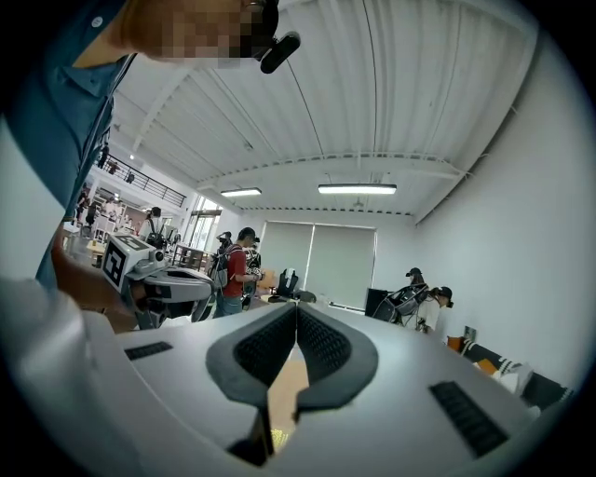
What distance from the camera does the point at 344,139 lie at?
1550 millimetres

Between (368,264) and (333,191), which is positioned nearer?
(333,191)

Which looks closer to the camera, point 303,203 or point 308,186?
point 308,186

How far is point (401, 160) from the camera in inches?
60.27

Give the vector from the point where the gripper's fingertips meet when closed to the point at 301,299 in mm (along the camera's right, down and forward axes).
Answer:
(54, 1540, 3316)

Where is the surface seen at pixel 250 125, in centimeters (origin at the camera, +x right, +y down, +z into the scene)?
(-64.2, -148.5, 152.3)

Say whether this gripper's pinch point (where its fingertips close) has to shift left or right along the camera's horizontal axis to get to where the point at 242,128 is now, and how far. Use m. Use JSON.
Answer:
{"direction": "left", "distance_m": 0.774}

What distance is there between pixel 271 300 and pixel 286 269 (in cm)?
198.0

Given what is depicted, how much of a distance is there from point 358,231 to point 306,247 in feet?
5.008

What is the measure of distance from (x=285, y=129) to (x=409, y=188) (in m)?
2.315

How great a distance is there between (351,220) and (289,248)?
2.015 metres

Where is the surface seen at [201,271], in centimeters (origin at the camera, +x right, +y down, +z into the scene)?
(-367.1, 129.0, 459.3)

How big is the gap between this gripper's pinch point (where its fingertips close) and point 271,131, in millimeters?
2143

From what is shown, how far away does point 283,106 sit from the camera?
123.5 centimetres

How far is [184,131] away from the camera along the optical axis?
62.09 inches

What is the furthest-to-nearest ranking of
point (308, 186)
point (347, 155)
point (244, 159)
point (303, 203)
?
point (303, 203), point (308, 186), point (244, 159), point (347, 155)

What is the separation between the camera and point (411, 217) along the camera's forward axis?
3.064m

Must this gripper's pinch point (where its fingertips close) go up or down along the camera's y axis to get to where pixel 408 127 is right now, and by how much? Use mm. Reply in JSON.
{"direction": "up", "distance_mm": 1279}

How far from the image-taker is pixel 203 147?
198.5 centimetres

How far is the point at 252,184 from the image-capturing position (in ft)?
10.395

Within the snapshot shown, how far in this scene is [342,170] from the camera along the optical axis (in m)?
1.912

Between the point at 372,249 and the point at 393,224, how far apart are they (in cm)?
84.7

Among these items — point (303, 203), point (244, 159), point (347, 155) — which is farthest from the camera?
point (303, 203)

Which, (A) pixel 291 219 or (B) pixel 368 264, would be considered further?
(A) pixel 291 219

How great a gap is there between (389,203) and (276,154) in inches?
101.18

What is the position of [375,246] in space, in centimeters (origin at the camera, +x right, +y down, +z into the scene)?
(196.6, 23.7, 336.4)

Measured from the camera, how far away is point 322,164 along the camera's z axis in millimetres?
1986
